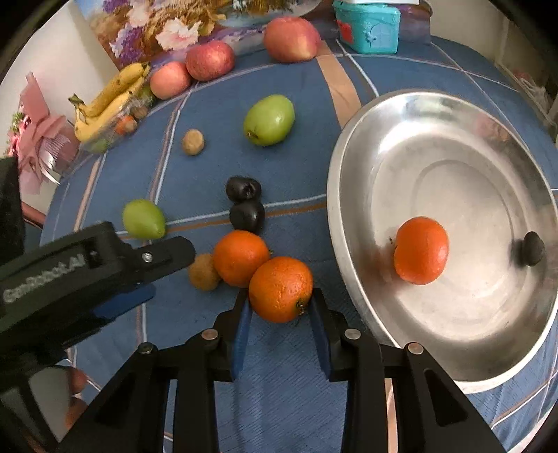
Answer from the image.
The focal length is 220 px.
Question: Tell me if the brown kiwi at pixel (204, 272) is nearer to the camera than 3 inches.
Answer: No

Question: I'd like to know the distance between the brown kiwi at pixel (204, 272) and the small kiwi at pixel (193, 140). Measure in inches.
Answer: 5.2

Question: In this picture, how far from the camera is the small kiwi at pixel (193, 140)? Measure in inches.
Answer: 7.2

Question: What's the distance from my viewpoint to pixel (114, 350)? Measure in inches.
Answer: 6.2

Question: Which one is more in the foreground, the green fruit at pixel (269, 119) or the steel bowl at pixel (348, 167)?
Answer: steel bowl

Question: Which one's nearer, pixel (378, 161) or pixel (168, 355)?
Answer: pixel (168, 355)

